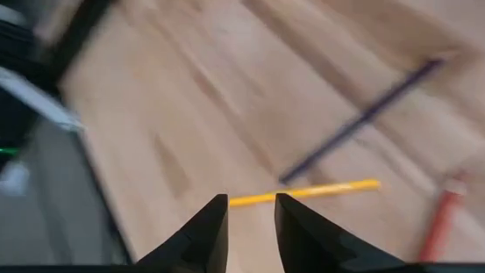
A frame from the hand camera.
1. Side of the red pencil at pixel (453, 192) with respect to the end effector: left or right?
right
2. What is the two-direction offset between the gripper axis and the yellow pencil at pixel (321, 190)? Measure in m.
right 0.073 / down 0.062
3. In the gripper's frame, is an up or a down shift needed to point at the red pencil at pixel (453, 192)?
down
